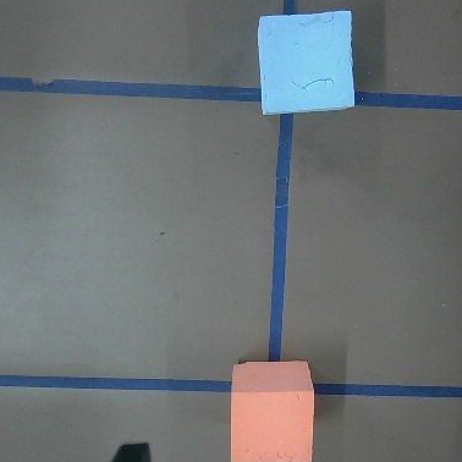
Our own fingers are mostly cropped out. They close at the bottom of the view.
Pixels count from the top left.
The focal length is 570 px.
(1) distance from fingertips to the blue block seen at (304, 47)? Use a full sentence.
Solution: From the fingertips, the distance to the blue block seen at (304, 47) comes to 28.1 centimetres.
